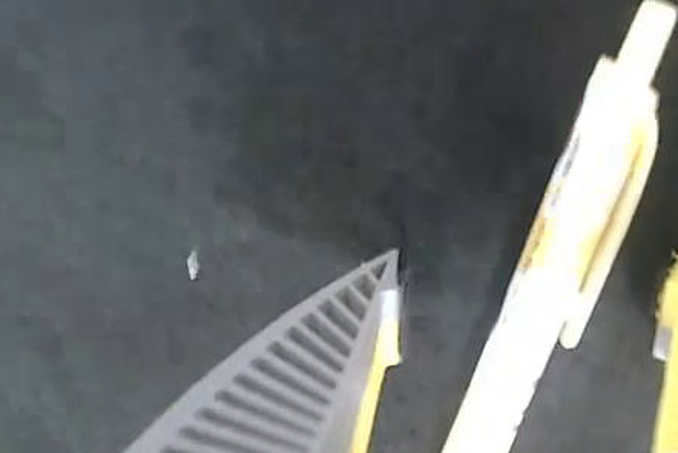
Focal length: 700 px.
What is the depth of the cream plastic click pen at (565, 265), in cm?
12.9
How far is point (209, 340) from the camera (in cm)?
14.5
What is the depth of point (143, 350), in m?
0.15
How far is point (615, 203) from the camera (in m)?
0.12
